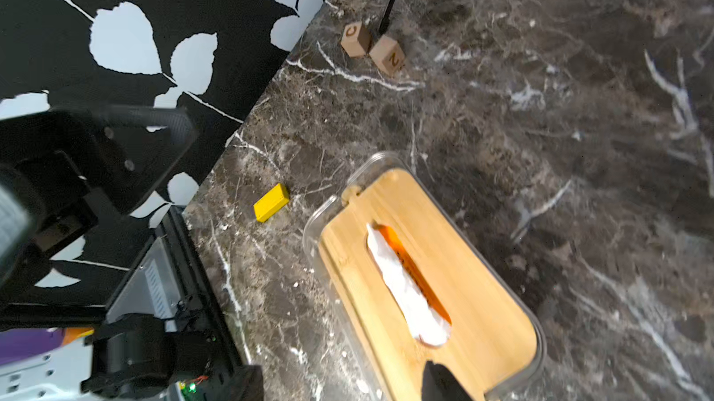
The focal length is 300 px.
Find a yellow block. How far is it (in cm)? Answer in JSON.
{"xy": [275, 199], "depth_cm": 45.4}
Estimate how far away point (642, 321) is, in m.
0.23
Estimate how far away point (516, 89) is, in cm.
31.9
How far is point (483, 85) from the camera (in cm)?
33.9
